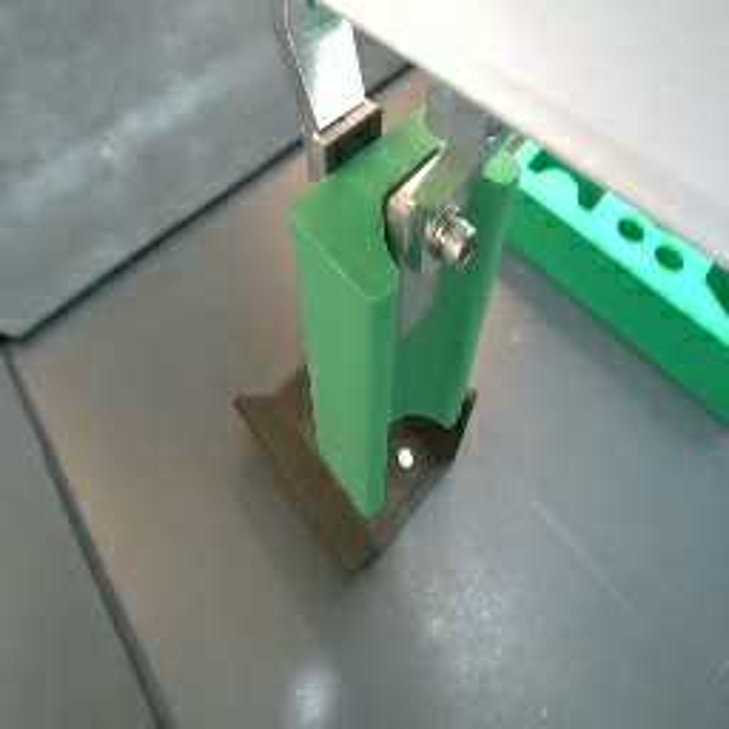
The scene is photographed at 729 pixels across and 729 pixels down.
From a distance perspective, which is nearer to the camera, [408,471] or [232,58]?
[408,471]

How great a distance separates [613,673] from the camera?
271 millimetres

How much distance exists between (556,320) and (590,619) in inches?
7.04

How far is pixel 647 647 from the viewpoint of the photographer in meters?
0.277

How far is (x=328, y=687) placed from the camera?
0.885 feet

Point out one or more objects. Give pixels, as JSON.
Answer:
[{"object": "fixture", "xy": [340, 476]}]

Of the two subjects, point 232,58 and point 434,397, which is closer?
point 434,397

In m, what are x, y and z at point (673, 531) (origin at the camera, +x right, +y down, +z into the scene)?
(0.220, 0.087, 0.306)

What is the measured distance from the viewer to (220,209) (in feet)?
1.412

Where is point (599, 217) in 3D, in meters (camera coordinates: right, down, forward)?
(0.196, -0.089, 0.355)

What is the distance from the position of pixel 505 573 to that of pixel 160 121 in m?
0.404

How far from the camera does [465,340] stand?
165 millimetres

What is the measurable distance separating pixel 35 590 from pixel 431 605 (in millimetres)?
243

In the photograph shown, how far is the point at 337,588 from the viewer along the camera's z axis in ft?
0.961

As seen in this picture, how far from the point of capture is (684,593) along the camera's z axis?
11.41 inches

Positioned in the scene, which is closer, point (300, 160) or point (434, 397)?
point (434, 397)

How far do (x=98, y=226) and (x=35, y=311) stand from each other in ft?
0.243

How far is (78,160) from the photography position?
377mm
